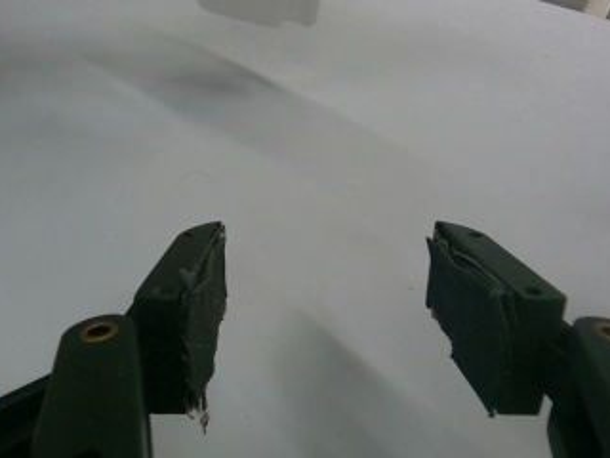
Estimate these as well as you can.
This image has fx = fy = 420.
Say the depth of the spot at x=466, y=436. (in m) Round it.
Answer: About 0.12 m
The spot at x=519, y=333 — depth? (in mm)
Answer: About 69 mm
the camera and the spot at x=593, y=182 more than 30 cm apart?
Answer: No
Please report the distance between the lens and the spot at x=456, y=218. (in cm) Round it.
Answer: About 18 cm
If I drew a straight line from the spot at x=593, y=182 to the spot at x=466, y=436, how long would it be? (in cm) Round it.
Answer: About 15 cm
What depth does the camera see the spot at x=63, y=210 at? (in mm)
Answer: About 167 mm
